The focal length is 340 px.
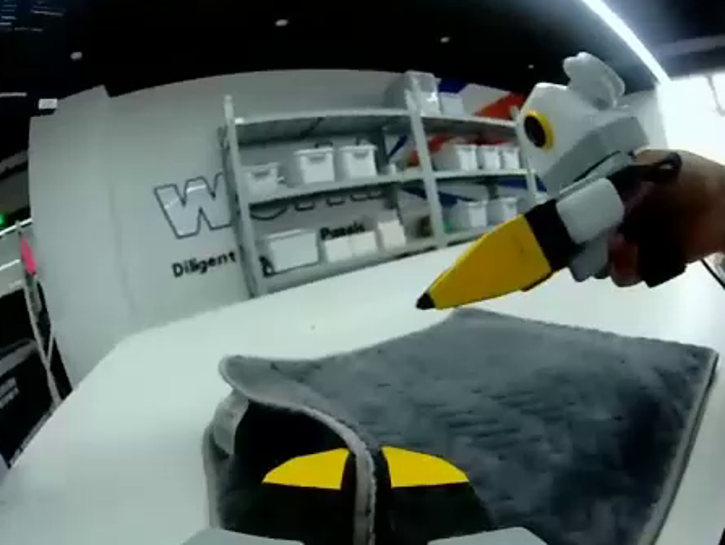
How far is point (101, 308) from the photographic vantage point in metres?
2.034

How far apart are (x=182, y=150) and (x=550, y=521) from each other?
118.94 inches

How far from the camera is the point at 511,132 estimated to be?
3.761 m

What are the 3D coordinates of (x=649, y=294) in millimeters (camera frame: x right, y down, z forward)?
(408, 21, 361)

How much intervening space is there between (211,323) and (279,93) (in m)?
2.720

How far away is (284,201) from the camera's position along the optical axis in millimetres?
2855

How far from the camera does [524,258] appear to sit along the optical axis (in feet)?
0.500

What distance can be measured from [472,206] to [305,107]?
1.865 m

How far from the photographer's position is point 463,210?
3310 millimetres

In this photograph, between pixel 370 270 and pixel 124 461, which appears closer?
pixel 124 461

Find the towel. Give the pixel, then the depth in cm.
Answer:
(531, 404), 21.7 cm

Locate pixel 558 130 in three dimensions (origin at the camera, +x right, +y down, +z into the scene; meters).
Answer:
(0.116, -0.087, 0.169)

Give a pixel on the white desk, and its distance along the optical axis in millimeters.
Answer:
(115, 430), 284 millimeters

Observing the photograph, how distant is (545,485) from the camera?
137 mm

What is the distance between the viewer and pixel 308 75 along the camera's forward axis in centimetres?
294.9

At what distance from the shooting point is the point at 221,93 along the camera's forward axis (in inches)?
101.08

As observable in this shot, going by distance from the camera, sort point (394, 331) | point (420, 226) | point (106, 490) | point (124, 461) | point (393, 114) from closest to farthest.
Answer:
point (106, 490) < point (124, 461) < point (394, 331) < point (393, 114) < point (420, 226)

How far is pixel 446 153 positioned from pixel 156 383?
3255mm
